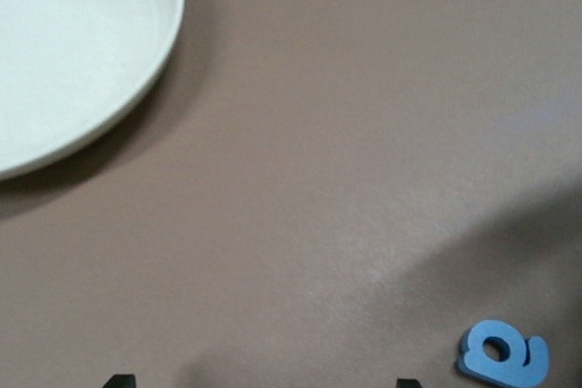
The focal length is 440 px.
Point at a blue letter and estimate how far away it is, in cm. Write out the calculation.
Pixel: (504, 354)
Edge pixels: (494, 384), (515, 328)
Size in the image = sqrt((515 - 494)^2 + (384 - 328)^2) = 60 px
Actual size: about 2.5 cm
Depth = focal length * actual size / size in the image = 440 * 2.5 / 60 = 18.3 cm
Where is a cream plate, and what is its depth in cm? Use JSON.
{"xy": [30, 59], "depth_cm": 22.4}
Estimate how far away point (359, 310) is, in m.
0.187
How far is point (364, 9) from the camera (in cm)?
25.2
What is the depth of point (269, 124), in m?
0.220
